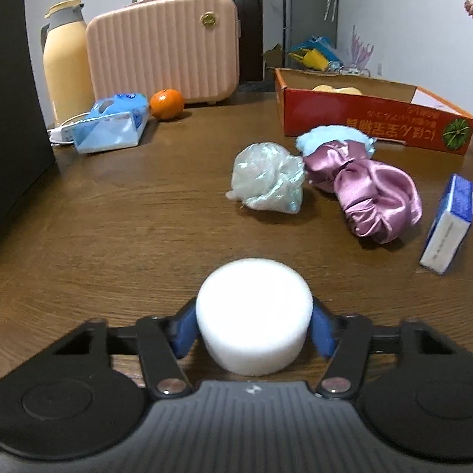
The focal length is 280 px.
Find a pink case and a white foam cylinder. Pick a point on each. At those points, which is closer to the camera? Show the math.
Pink case: pixel (162, 50), depth ≈ 42.7 cm
White foam cylinder: pixel (254, 315), depth ≈ 12.0 cm
Depths: 12.0 < 42.7
Answer: white foam cylinder
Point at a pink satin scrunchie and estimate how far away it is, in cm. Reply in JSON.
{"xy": [369, 193], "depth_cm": 20.2}
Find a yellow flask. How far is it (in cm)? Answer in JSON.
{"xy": [66, 65], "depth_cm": 42.2}
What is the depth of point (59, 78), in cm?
43.5
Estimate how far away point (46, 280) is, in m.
0.182
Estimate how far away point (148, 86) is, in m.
0.472
